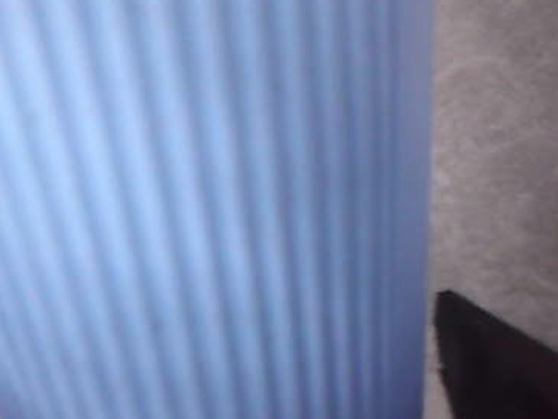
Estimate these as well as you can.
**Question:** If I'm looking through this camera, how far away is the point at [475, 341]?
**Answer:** Depth: 11.2 centimeters.

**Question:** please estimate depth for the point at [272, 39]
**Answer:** Approximately 6.3 centimeters.

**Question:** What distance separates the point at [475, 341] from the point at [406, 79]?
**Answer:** Estimated: 5.2 centimeters.

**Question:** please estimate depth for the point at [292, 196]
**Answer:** The depth is 7.1 centimeters.

